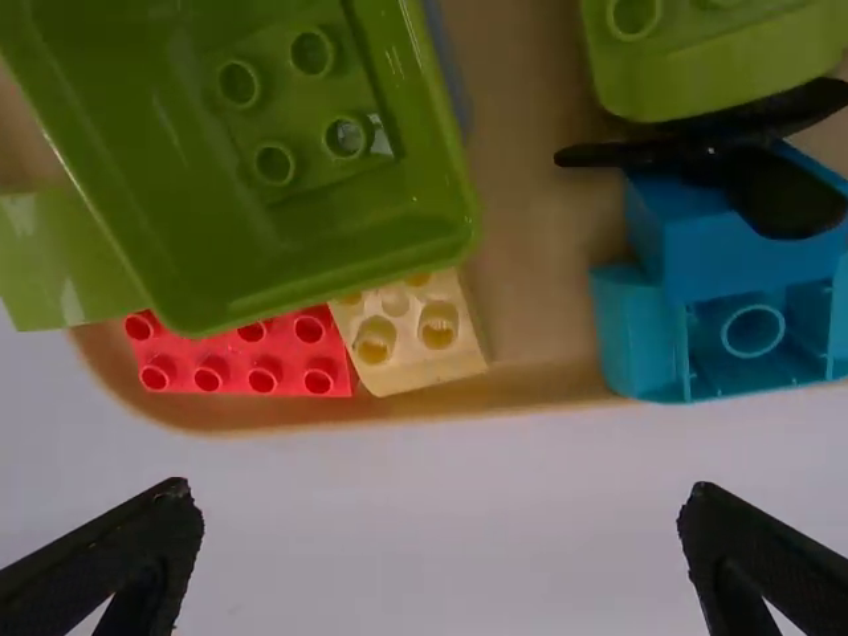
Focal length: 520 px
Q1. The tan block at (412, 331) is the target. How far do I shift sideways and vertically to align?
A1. Jog 6 mm left and 14 mm up.

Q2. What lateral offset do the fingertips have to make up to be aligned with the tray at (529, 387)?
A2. Roughly 26 mm right for the tray at (529, 387).

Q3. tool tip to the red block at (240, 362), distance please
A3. 79 mm.

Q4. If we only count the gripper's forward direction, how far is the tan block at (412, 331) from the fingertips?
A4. Looks like 44 mm.

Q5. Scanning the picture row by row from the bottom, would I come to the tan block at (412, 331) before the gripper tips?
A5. No.

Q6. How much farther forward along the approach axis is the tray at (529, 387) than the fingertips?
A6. That'd be 55 mm.

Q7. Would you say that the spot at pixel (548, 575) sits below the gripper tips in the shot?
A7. Yes.

